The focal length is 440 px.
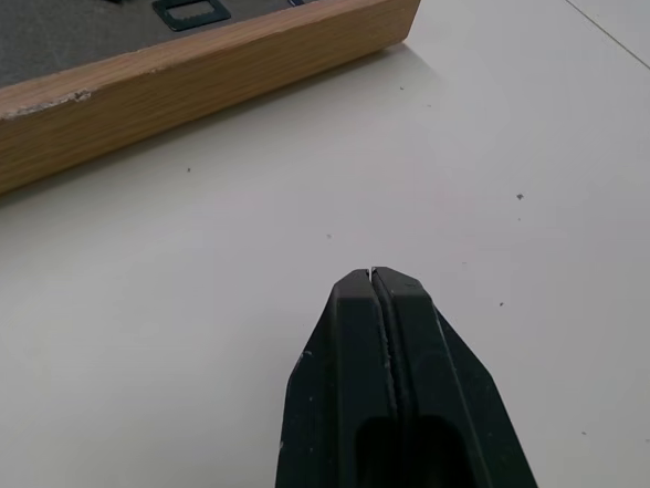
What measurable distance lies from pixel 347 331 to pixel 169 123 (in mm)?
122

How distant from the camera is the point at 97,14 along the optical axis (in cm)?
16.0

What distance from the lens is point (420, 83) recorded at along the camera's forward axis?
8.00 inches

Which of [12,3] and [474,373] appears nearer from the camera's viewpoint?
[474,373]

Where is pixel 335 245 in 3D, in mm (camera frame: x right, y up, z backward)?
(4, 0, -151)

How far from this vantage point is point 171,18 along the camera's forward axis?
168 mm

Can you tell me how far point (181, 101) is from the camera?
15.3 cm

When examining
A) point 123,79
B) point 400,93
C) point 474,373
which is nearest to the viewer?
point 474,373

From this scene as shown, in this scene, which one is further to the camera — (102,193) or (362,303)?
(102,193)

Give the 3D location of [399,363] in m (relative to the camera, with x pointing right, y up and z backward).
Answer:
(0.011, -0.018, -0.064)

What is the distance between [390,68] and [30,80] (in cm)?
14.5

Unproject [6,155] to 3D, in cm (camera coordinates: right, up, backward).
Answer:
(-9.4, 2.6, -12.7)

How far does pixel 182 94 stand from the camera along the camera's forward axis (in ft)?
0.496

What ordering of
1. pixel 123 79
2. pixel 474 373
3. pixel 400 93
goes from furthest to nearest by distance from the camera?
pixel 400 93, pixel 123 79, pixel 474 373

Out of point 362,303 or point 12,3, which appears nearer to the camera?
point 362,303

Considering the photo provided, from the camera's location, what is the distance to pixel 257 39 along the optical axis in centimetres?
15.4

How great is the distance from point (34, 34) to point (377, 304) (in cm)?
15.7

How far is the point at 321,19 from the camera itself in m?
0.165

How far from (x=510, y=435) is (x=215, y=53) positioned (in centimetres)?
14.2

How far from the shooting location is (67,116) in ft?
0.428

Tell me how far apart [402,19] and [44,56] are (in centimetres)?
14.3

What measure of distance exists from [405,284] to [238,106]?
12.3 centimetres

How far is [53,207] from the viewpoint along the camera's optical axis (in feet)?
0.452
